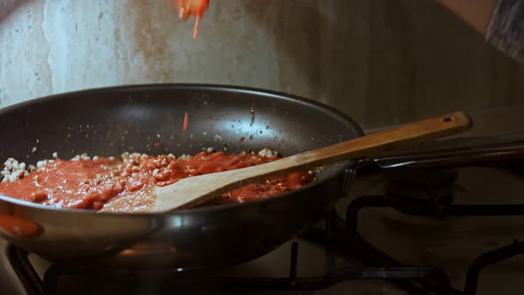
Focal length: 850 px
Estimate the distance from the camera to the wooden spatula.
about 66.8 centimetres
